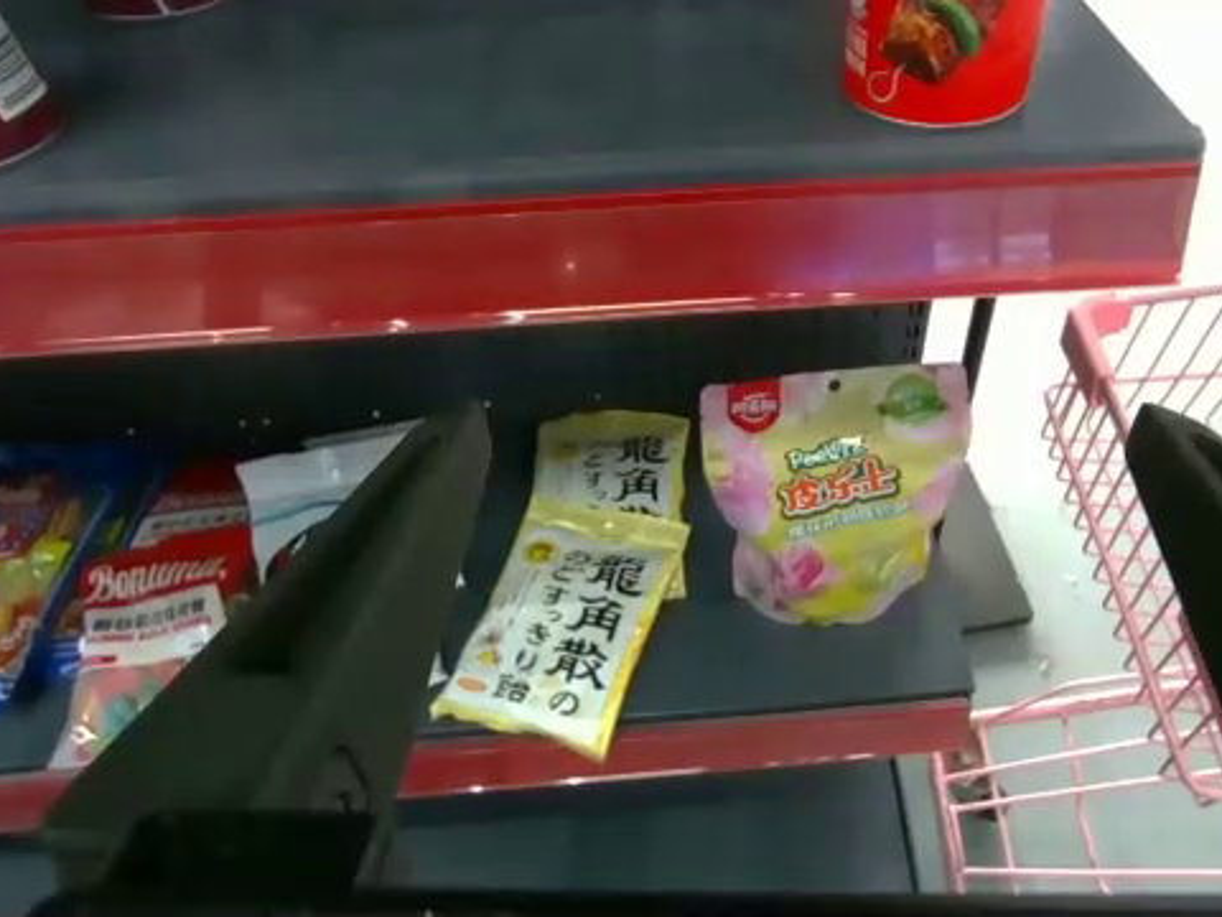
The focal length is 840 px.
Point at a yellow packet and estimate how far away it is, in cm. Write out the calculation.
Position in the image: (553, 645)
Edges: (519, 729), (601, 512)
Size in the image = √((601 - 519)² + (729 - 512)²) = 232 px
Physical size ≈ 17.8 cm
Distance = focal length · physical size / size in the image = 840 · 17.8 / 232 = 64.4 cm
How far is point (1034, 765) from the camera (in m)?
1.025
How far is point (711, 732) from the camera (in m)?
0.585
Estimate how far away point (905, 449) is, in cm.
53.5
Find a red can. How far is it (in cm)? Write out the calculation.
Position in the image: (938, 52)
Edges: (846, 63), (1032, 63)
Size in the image = 1032 - 846 = 186 px
Physical size ≈ 6.0 cm
Distance = focal length · physical size / size in the image = 840 · 6.0 / 186 = 27.1 cm
